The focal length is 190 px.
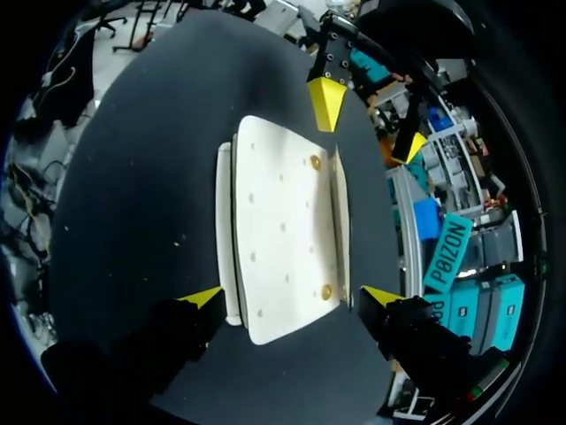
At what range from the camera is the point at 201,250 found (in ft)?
0.548

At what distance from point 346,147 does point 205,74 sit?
0.332 m

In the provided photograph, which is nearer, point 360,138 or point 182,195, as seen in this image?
point 182,195

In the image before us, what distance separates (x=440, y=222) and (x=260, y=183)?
920 millimetres

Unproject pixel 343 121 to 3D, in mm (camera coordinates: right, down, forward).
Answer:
(134, -260, 436)

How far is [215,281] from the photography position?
0.554 feet

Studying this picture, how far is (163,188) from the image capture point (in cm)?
15.1

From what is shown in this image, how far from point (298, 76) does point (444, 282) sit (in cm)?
95.0

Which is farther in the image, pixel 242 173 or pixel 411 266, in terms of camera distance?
pixel 411 266

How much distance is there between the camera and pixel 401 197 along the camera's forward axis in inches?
32.14

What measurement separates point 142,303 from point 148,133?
0.568 feet

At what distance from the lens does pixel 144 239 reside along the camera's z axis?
13.1 cm

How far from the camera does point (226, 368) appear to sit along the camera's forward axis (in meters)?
0.146

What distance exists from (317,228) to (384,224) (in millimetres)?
329

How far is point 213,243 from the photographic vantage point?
0.579ft

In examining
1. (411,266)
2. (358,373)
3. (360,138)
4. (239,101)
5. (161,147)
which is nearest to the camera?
(161,147)

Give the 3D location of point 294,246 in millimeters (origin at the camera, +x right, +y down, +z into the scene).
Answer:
(2, 24, 172)

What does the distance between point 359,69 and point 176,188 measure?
142.7 centimetres

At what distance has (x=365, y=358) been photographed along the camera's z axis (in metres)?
0.303

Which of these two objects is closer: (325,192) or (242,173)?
(242,173)

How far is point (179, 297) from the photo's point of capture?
0.461 feet

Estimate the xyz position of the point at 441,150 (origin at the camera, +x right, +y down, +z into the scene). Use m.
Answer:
(2.110, -0.980, 1.905)

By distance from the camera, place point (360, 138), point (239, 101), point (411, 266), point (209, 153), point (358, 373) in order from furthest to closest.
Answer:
1. point (411, 266)
2. point (360, 138)
3. point (358, 373)
4. point (239, 101)
5. point (209, 153)
